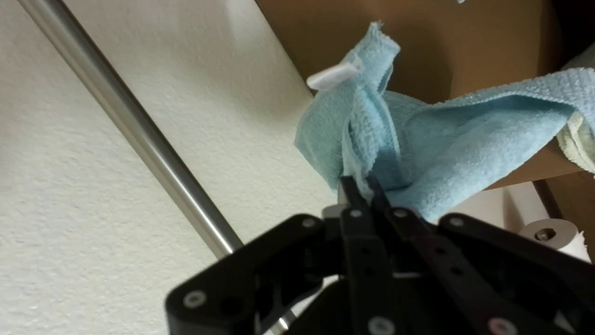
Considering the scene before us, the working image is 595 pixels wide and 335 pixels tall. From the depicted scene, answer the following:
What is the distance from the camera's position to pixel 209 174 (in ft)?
1.02

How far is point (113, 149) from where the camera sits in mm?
258

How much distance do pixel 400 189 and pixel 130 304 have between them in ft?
0.66

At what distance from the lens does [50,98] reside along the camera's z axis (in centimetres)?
23.8

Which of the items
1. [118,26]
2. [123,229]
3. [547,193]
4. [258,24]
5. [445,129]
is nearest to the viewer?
[445,129]

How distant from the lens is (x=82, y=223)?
23.2 cm

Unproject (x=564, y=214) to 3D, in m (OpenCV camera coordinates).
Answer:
(0.963, 0.168, 1.243)

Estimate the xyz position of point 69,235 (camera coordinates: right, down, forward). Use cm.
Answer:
(-15.2, 4.4, 22.5)

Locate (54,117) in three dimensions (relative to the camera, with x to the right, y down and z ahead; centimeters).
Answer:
(-17.0, -3.5, 23.6)

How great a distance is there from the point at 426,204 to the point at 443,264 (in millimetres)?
73

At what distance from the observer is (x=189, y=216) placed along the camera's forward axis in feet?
0.69

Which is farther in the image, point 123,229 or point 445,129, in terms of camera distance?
point 123,229

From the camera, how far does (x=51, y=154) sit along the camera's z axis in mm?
230

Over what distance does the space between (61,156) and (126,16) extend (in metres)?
0.14

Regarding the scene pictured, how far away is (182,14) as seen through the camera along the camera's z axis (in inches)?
13.15

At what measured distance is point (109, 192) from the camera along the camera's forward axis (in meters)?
0.25

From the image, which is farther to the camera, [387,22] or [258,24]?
[258,24]

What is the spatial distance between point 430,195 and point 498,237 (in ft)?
0.17

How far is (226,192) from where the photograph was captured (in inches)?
12.49

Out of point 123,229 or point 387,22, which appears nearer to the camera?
point 123,229

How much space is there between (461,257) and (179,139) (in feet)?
0.84

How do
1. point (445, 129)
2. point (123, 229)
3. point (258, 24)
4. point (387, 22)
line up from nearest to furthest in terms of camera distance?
point (445, 129) < point (123, 229) < point (387, 22) < point (258, 24)

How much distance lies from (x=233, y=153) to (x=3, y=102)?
0.565 feet
